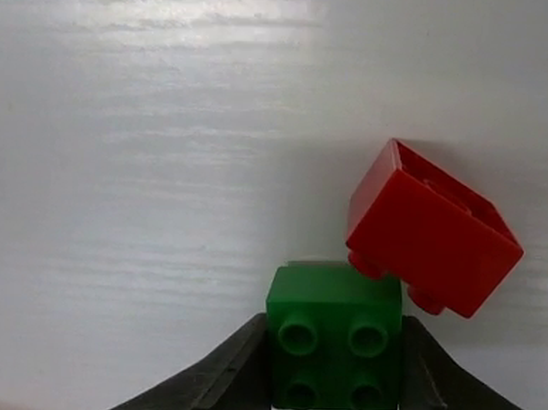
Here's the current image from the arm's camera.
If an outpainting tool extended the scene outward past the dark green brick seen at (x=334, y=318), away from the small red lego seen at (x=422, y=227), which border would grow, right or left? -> left
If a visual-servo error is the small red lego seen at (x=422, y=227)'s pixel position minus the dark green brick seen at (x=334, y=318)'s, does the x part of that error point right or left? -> right
